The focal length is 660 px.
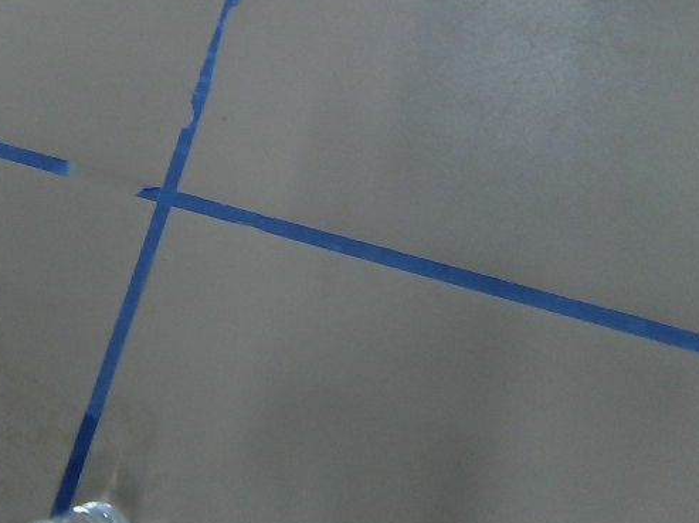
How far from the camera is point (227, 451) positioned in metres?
0.378

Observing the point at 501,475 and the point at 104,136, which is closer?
the point at 501,475

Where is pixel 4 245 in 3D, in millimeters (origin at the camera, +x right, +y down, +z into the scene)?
(-221, -10, 412)

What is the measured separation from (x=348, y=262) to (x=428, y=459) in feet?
0.386

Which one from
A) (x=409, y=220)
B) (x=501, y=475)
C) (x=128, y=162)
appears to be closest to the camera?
(x=501, y=475)

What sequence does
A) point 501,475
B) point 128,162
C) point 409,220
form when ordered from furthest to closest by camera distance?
point 128,162, point 409,220, point 501,475

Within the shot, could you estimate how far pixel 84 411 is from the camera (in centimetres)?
39.1

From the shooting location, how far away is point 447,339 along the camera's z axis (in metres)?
0.372

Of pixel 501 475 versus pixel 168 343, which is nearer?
pixel 501 475

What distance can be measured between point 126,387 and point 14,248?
0.118m

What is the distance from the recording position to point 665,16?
0.382m

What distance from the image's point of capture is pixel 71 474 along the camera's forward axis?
1.266 ft

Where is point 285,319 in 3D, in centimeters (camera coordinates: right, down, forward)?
(-3.7, 3.4, 38.4)

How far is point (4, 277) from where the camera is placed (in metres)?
0.409

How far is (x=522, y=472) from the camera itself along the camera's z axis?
0.358m

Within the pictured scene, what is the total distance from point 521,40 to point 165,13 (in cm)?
22.8

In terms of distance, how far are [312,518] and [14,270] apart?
23.9cm

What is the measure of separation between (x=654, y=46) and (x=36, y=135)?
0.386 metres

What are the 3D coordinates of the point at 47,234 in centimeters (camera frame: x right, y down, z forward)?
(-19.2, -1.7, 40.9)

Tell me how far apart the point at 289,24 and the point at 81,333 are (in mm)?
232

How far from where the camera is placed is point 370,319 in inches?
14.90

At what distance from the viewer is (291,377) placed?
37.9cm

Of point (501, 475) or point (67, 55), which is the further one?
point (67, 55)
